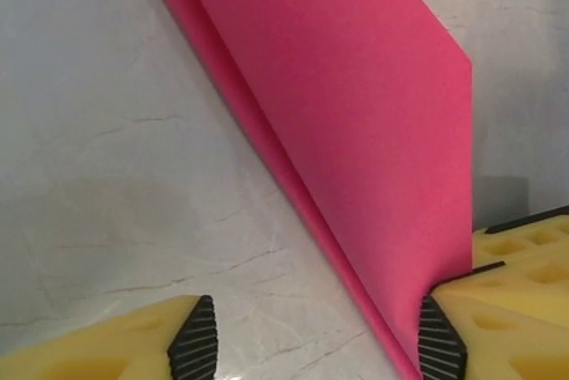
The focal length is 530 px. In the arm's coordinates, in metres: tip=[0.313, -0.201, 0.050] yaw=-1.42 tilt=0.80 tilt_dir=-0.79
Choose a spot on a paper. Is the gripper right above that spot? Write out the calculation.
Paper: at (320, 39)
Going straight down, the gripper lands at: (220, 278)
Offset right in the picture ≈ 0.013 m
Offset up in the picture ≈ 0.053 m
Picture right, in the arm's axes = (cos(yaw), sin(yaw)) = (cos(-1.42), sin(-1.42)) = (0.150, -0.989)
Picture up, in the arm's axes = (-sin(yaw), cos(yaw)) = (0.989, 0.150)
Move = offset right · picture right + offset up · picture up = 0.013 · (0.150, -0.989) + 0.053 · (0.989, 0.150) = (0.054, -0.005) m
New position = tip + move = (0.313, -0.201) + (0.054, -0.005) = (0.367, -0.206) m
Distance to move = √(0.054² + (-0.005)²) = 0.054 m
Lined up (within 0.02 m)? 0.054 ≥ 0.02, so no
